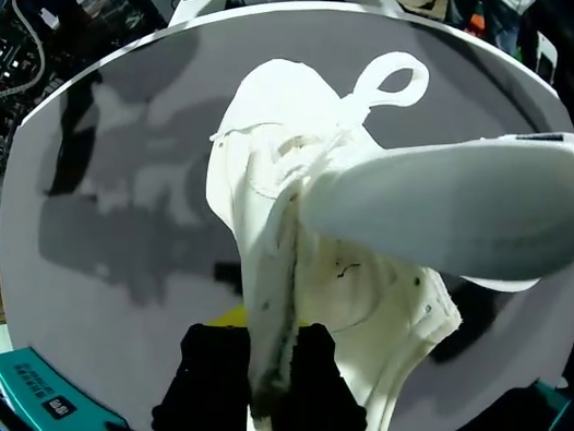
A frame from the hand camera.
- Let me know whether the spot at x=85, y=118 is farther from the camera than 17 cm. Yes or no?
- Yes
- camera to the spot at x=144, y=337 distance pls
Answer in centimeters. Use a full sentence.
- The range from the camera to the spot at x=144, y=337 is 19.2 cm.
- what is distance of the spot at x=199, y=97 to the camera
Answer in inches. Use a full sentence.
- From the viewpoint of this photo, the spot at x=199, y=97 is 8.7 in away.
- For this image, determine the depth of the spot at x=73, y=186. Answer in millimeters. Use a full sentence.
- The camera is separated from the spot at x=73, y=186 by 226 mm.
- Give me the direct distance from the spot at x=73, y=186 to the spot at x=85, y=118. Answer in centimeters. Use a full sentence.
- The actual distance between the spot at x=73, y=186 and the spot at x=85, y=118 is close to 11.9 cm.
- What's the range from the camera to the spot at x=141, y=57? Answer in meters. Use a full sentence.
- From where the picture was taken, the spot at x=141, y=57 is about 0.248 m away.
